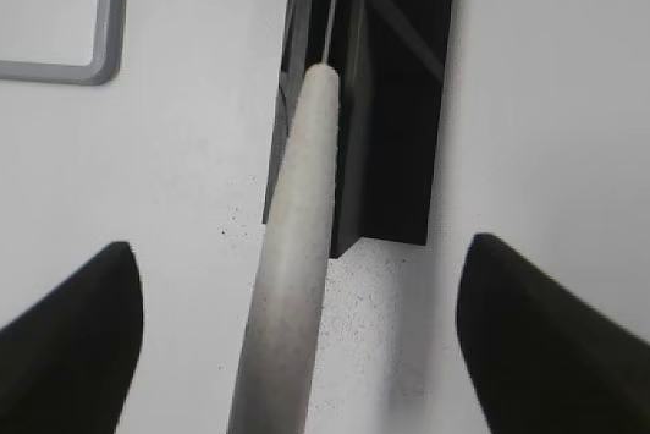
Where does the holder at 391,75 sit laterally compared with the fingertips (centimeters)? 4.4 cm right
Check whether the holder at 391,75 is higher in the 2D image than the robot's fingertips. yes
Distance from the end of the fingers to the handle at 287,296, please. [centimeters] 2.6 cm
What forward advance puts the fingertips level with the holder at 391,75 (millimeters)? 162 mm
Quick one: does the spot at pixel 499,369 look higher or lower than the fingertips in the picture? lower
